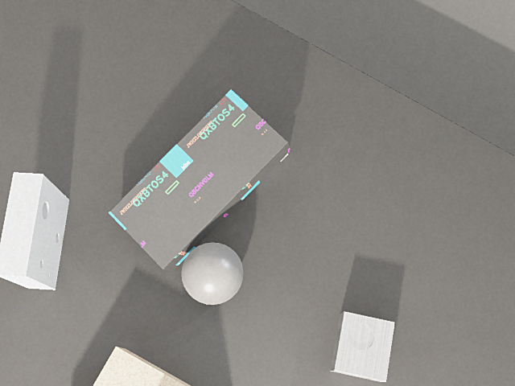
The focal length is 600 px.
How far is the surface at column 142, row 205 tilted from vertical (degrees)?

80

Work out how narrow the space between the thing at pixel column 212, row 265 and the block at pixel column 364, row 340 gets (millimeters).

113

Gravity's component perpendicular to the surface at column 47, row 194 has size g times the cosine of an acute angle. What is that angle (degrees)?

90

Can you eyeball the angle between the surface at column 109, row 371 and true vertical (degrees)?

90

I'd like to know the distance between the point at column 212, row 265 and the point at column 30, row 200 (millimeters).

196

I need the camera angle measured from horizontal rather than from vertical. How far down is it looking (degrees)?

73

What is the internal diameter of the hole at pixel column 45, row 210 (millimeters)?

19

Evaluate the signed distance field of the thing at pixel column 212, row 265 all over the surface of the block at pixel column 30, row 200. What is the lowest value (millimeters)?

145

